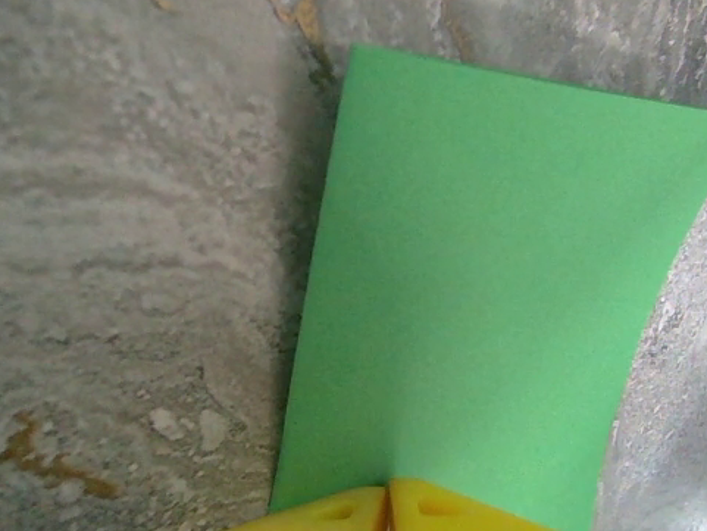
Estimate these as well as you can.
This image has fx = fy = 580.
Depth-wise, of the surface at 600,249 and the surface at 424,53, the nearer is the surface at 424,53.
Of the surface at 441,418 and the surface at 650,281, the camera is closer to the surface at 441,418.
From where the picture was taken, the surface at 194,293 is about 5.9 centimeters away.
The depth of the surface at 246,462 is 7.0 centimeters.
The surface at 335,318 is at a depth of 7.1 centimeters.
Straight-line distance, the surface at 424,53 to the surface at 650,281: 8.3 centimeters.
